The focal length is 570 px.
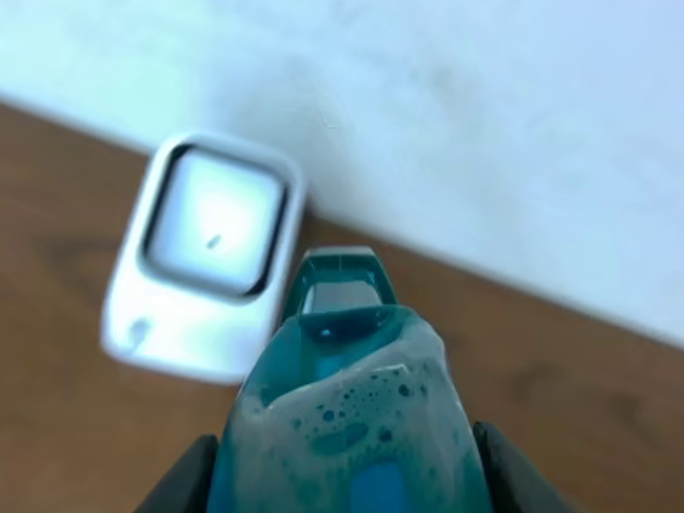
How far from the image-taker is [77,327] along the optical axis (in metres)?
0.333

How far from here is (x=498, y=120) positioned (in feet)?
1.082

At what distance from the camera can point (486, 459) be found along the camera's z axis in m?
0.080

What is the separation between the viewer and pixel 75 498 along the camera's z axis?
28.5cm

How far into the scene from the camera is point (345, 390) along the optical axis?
0.270ft

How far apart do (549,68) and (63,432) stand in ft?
1.064

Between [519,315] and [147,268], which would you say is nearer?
[147,268]

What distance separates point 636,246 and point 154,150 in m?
0.341

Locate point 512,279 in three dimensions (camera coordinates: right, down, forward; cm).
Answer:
(13.1, 1.8, 43.5)

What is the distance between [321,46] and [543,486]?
286 millimetres

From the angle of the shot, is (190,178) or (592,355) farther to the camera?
(592,355)

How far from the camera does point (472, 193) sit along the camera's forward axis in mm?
377

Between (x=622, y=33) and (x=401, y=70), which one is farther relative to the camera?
(x=401, y=70)

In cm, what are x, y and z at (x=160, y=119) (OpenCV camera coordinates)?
(-12.1, -9.2, 37.8)

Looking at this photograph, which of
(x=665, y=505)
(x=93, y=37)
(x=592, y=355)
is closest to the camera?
(x=93, y=37)

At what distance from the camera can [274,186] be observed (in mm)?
324

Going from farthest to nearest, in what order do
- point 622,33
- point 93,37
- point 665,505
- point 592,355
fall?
point 592,355 → point 665,505 → point 93,37 → point 622,33

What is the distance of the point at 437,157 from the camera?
1.176 ft

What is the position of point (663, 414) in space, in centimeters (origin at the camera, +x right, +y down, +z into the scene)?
(25.5, 12.6, 44.4)

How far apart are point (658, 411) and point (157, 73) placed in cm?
44.4

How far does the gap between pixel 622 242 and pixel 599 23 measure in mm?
163

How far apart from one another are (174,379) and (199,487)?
27.7 centimetres

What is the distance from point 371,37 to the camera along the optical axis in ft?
1.000
